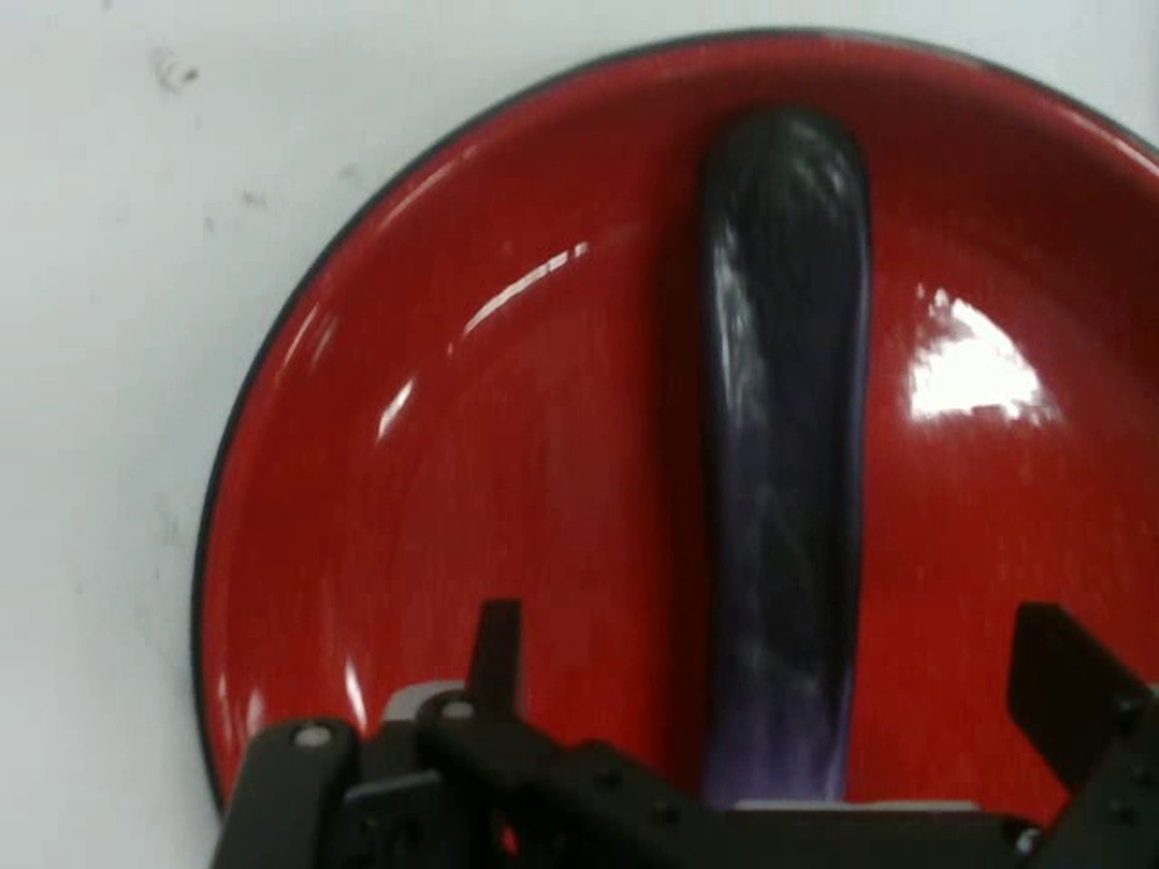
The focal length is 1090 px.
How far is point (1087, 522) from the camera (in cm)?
24.9
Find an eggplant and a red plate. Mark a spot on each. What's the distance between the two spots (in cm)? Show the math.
Eggplant: at (783, 471), depth ≈ 24.2 cm
Red plate: at (451, 544), depth ≈ 26.2 cm
Offset across the image ≈ 7.8 cm
Depth offset = 26.2 - 24.2 = 2.0 cm
Distance = sqrt(offset across the image^2 + depth offset^2) = sqrt(7.8^2 + 2.0^2) = 8.1 cm
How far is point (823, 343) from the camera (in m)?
0.244
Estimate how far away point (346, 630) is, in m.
0.259
